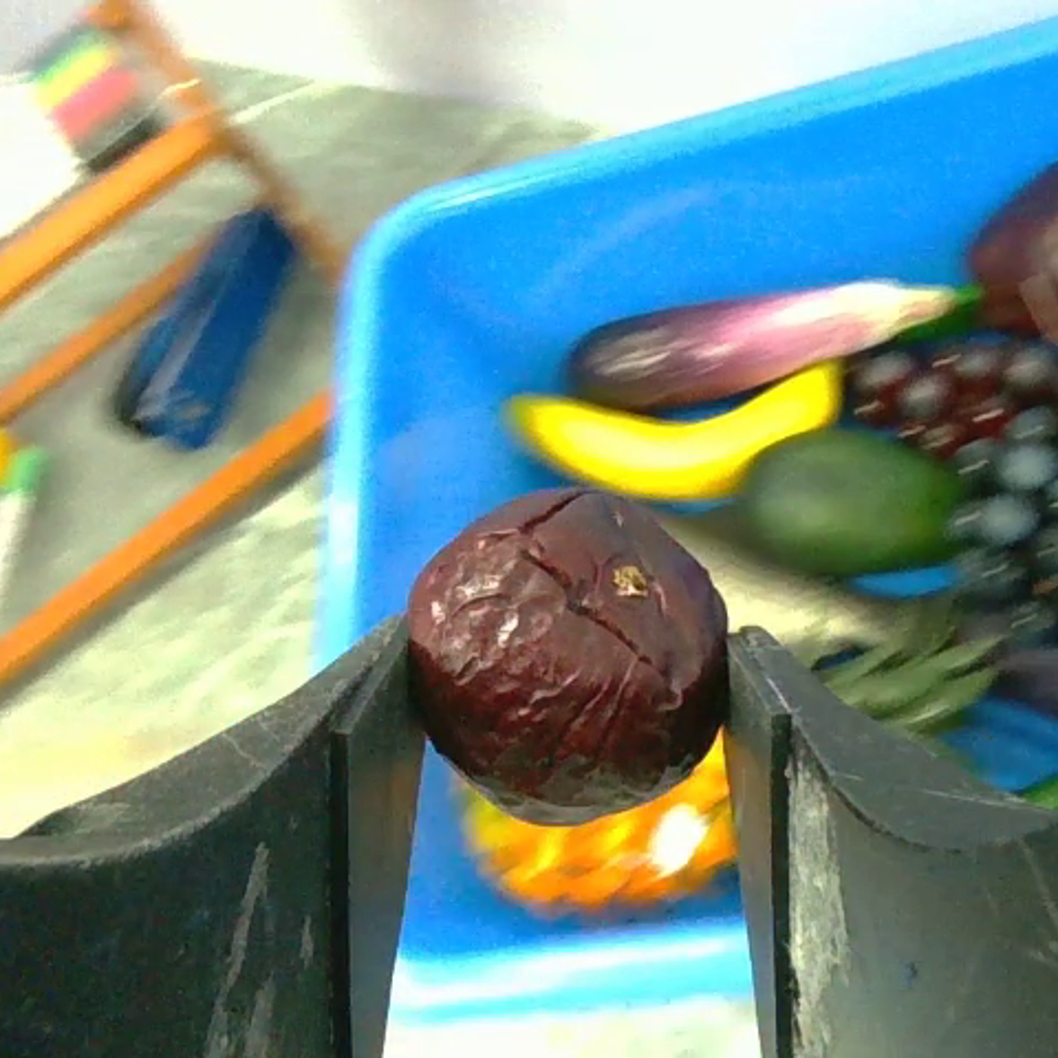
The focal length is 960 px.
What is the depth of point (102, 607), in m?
0.518
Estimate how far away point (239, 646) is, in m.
0.486
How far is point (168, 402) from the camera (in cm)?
50.4
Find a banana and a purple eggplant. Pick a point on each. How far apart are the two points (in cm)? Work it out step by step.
Banana: pixel (649, 457), depth ≈ 41.8 cm
Purple eggplant: pixel (693, 353), depth ≈ 41.0 cm
Gap in the image plane ≈ 4.8 cm
Depth gap = 41.8 − 41.0 = 0.8 cm
Distance = √(gap in the image plane² + depth gap²) = √(4.8² + 0.8²) = 4.9 cm
